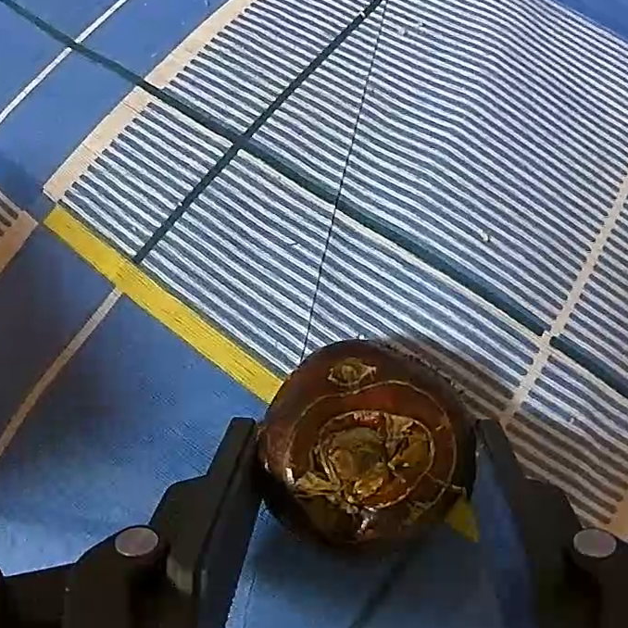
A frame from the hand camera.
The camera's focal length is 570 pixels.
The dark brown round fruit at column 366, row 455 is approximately 4.1 centimetres in width.
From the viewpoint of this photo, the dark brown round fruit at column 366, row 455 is 10.2 centimetres away.
